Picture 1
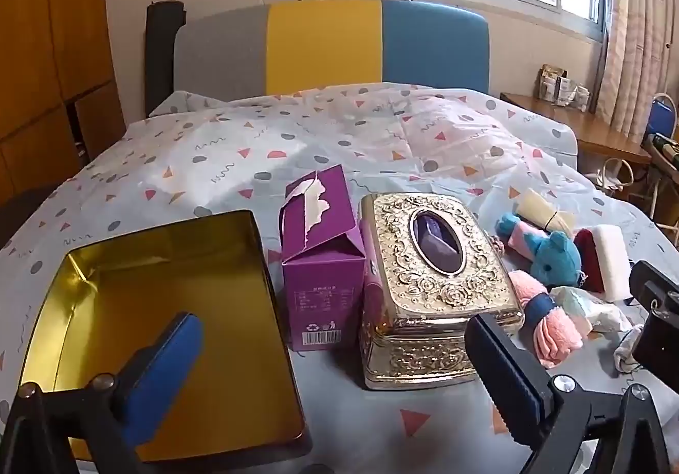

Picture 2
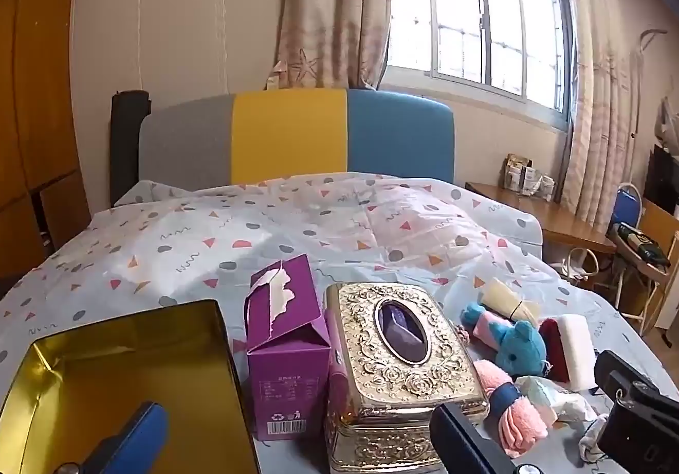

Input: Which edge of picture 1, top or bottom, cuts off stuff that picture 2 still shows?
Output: Top.
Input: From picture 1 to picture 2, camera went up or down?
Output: Up.
